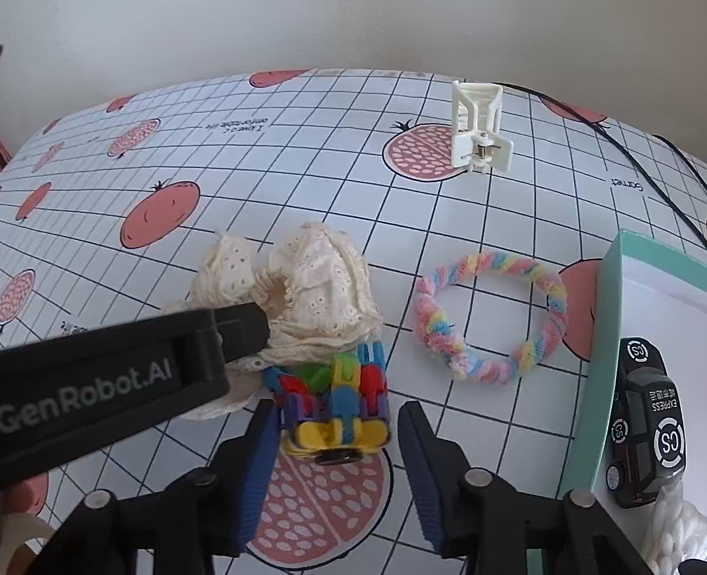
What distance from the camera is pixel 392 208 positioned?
0.201 meters

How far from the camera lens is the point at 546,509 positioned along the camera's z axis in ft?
0.212

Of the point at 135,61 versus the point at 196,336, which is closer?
the point at 196,336

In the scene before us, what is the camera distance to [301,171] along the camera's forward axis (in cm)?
23.0

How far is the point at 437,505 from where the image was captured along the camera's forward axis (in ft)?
0.226

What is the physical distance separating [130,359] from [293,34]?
18.04 inches

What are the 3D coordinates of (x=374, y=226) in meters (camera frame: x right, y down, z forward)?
(0.011, -0.033, 0.195)

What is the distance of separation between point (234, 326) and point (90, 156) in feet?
1.336

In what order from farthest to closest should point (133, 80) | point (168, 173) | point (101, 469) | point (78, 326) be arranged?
point (133, 80) > point (168, 173) > point (78, 326) > point (101, 469)

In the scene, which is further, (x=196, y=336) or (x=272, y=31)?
(x=272, y=31)

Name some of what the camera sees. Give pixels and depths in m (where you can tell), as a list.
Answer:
- teal-rimmed white box (603,359): 0.120 m
- multicoloured plastic toy (335,400): 0.111 m
- black toy car (647,423)
- scrunchie (317,277): 0.128 m
- pastel rainbow hair ring (489,315)

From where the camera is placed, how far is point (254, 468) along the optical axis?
80 mm

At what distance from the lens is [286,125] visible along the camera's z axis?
0.268 meters

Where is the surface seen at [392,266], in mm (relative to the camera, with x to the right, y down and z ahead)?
(20, -11, 179)

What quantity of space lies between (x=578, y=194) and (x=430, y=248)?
0.113 meters

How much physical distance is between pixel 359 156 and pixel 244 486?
0.691 ft

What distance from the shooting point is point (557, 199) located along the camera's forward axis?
7.53 inches

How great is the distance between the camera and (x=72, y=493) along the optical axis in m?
0.128
